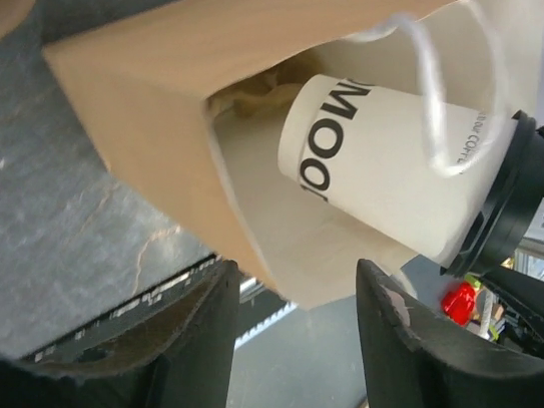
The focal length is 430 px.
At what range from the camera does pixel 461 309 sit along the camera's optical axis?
82.4 centimetres

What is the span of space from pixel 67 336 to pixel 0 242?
108mm

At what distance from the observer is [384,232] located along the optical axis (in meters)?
0.212

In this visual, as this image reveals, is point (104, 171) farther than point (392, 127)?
Yes

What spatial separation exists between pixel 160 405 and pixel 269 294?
1.567 ft

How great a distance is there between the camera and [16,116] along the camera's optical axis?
34.3 cm

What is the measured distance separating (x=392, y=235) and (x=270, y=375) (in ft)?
1.416

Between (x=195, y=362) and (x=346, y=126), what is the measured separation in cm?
14.9

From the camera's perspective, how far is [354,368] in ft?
2.254

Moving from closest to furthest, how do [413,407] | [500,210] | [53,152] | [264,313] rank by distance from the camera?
1. [413,407]
2. [500,210]
3. [53,152]
4. [264,313]

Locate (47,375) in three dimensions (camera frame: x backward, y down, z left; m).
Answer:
(-0.041, 0.016, 0.021)

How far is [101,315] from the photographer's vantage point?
422 millimetres

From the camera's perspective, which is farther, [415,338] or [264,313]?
[264,313]

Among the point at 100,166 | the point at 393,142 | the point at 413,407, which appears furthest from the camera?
the point at 100,166

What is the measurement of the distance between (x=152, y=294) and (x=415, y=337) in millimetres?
404

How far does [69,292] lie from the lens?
399 mm

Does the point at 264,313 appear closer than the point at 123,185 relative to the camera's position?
No

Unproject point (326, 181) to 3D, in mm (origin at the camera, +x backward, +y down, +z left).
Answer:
(-222, -11, -28)

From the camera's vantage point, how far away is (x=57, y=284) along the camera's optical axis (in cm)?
39.1

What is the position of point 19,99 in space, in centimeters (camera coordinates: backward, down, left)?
(-34.2, -7.9, 19.1)

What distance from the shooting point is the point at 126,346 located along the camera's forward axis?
7.9 cm

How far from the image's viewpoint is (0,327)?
0.373 metres

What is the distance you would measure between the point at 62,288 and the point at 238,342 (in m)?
0.219
